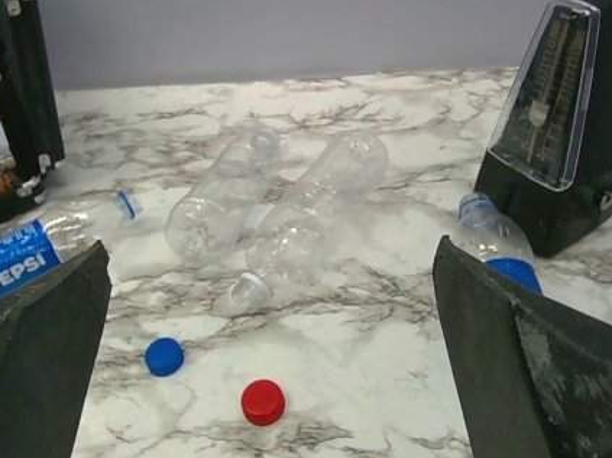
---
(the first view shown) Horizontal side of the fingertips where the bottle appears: left
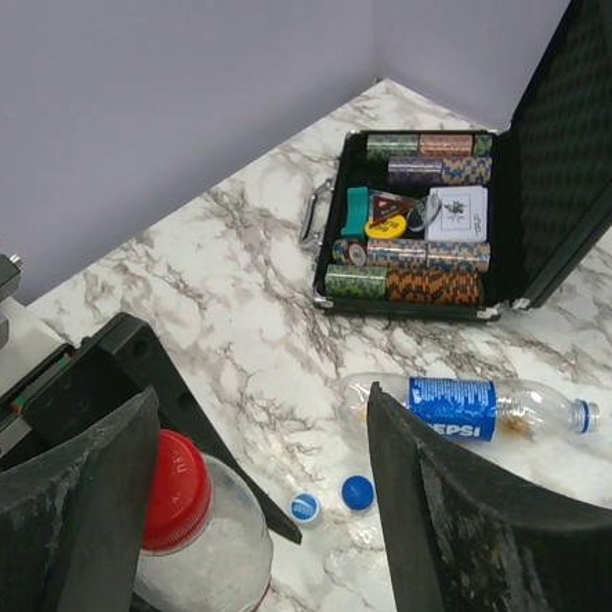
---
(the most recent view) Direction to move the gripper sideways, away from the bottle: right.
